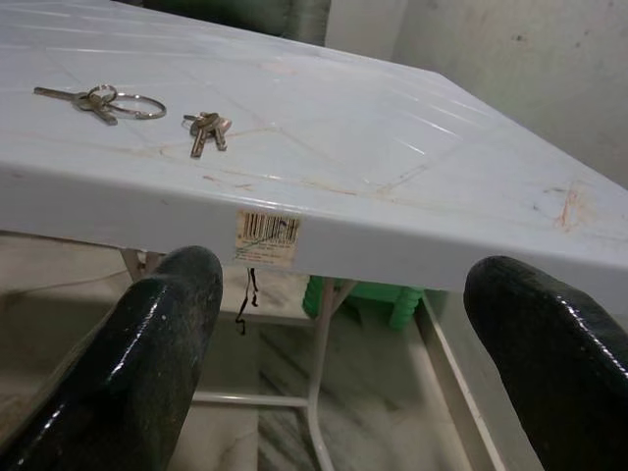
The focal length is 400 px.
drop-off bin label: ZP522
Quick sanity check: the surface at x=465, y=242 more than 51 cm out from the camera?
No
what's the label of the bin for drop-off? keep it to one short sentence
the drop-off bin label is ZP522.
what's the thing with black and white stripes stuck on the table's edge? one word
barcode
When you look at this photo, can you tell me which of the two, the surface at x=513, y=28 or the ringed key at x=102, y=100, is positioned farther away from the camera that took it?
The surface at x=513, y=28
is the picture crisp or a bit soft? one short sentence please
it's a bit soft and grainy, though the main things are still easy to make out.
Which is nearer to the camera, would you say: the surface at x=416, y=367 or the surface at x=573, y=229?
The surface at x=573, y=229
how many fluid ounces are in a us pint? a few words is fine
16 us fluid ounces
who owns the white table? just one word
unknown
